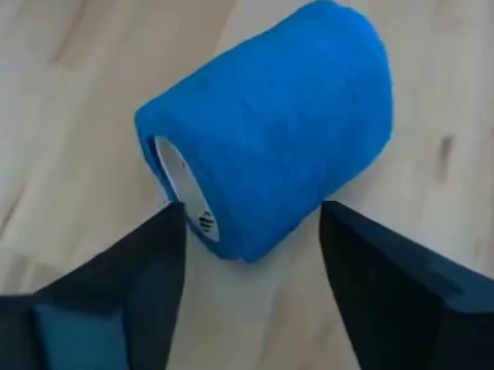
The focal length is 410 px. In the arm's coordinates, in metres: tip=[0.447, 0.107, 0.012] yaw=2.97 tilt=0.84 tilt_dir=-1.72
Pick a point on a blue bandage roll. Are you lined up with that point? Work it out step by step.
Blue bandage roll: pixel (274, 118)
Spot straight below the gripper: (257, 221)
Offset right in the image ≈ 0.003 m
Offset up in the image ≈ 0.015 m
Image right, in the arm's axes = (cos(yaw), sin(yaw)) = (cos(2.97), sin(2.97)) = (-0.985, 0.171)
Image up, in the arm's axes = (-sin(yaw), cos(yaw)) = (-0.171, -0.985)
Move = offset right × image right + offset up × image up = 0.003 × (-0.985, 0.171) + 0.015 × (-0.171, -0.985) = (-0.006, -0.014) m
New position = tip + move = (0.447, 0.107) + (-0.006, -0.014) = (0.441, 0.093) m
Distance to move = √((-0.006)² + (-0.014)²) = 0.015 m
Lined up (within 0.02 m)? 0.015 < 0.02, so yes
